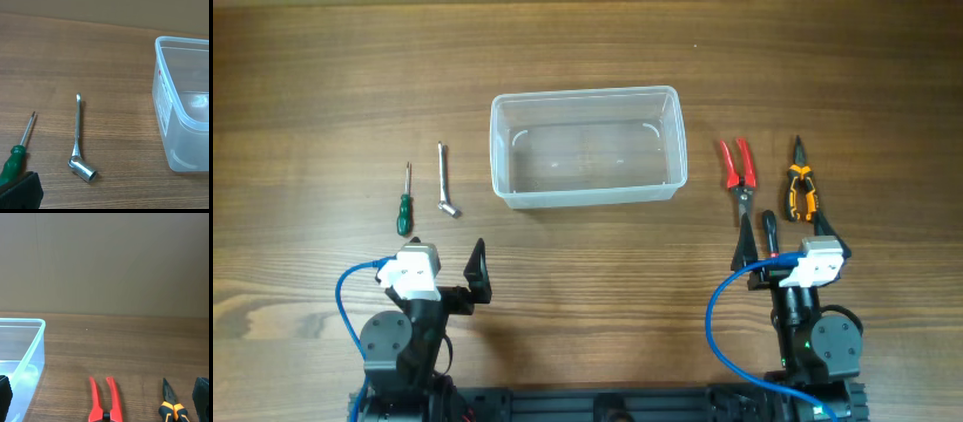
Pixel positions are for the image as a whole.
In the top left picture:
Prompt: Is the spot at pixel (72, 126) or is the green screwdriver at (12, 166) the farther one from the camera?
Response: The spot at pixel (72, 126).

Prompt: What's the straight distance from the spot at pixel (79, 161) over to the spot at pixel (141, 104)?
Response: Around 14.5 centimeters.

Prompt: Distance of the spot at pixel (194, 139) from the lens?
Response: Around 21.0 centimeters.

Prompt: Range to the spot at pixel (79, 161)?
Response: Around 26.5 centimeters.

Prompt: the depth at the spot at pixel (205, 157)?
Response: Around 23.9 centimeters.

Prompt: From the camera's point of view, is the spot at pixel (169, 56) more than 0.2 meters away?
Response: Yes.

